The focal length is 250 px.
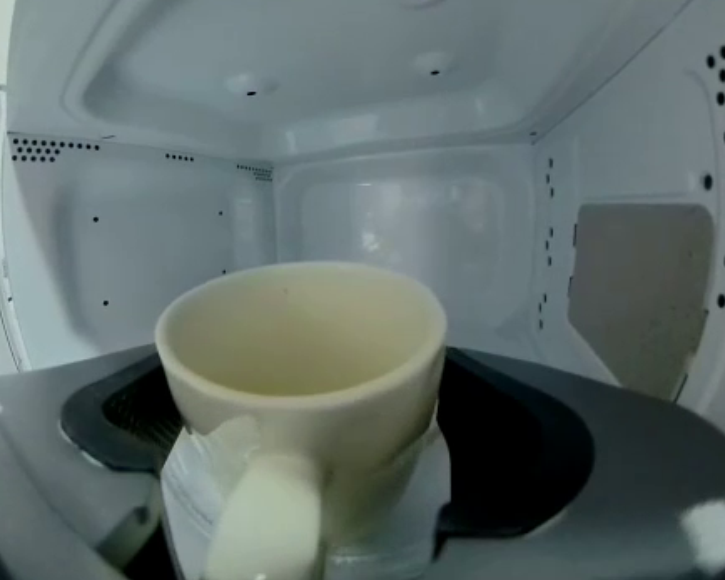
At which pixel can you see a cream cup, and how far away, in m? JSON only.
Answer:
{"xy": [306, 365], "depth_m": 0.116}

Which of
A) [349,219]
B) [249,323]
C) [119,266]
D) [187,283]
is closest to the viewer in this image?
[249,323]

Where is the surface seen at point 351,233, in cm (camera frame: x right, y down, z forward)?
(-1.2, -6.5, 28.6)

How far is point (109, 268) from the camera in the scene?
129 mm

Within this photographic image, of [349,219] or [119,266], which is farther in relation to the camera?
[349,219]

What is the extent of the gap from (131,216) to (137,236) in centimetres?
1.7

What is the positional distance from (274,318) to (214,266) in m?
0.16

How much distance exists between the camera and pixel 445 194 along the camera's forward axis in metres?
0.25

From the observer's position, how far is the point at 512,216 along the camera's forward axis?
234 mm

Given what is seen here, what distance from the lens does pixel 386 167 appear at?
0.819 feet

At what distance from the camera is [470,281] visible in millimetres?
268

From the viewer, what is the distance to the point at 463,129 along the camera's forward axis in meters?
0.18

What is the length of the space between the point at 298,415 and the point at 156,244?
19.6 cm

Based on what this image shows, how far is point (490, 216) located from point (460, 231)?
0.111ft

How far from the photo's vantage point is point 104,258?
0.12 meters

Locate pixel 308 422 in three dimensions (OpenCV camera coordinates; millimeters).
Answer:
(-11, 30, 55)

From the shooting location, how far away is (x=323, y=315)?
0.11 m
